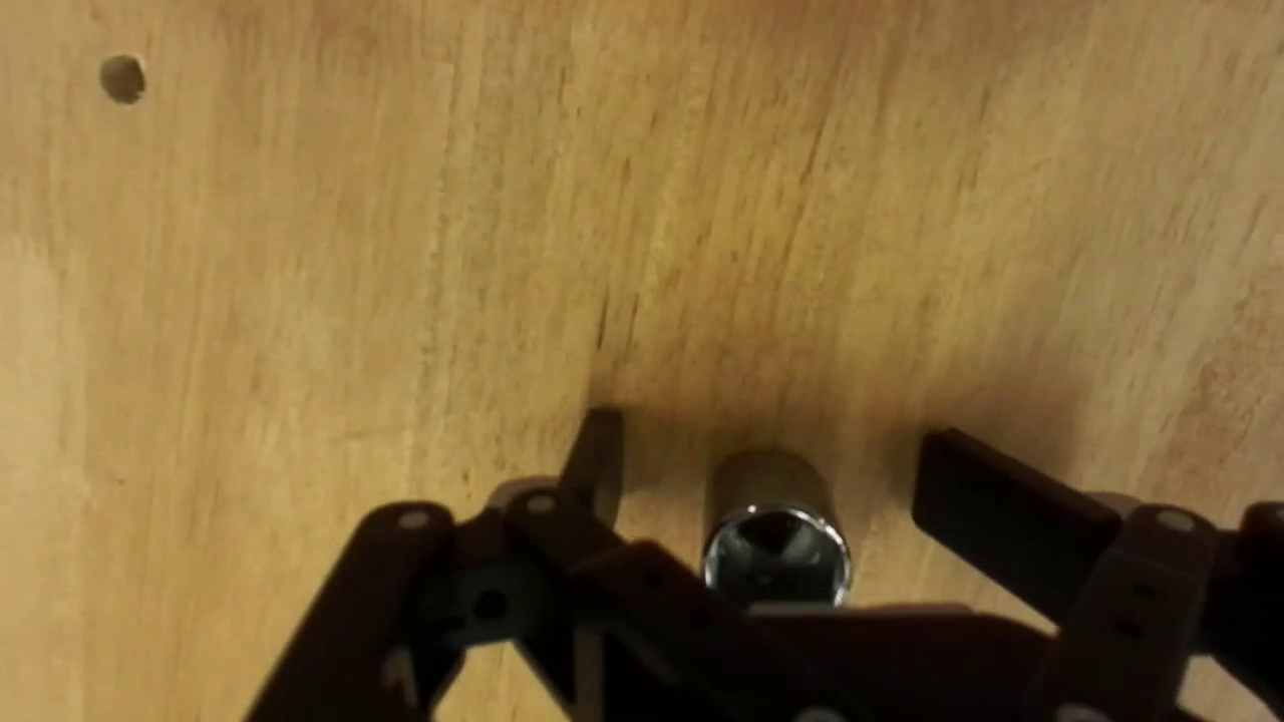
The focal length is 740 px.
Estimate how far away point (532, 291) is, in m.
0.157
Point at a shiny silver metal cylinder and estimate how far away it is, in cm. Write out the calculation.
Position in the image: (777, 555)
Edge pixels: (706, 528), (838, 527)
Size in the image = sqrt((838 - 706)^2 + (528 - 527)^2) = 132 px
Physical size ≈ 2.5 cm
Depth = focal length * physical size / size in the image = 740 * 2.5 / 132 = 14.0 cm
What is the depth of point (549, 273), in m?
0.156
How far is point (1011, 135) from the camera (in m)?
0.140
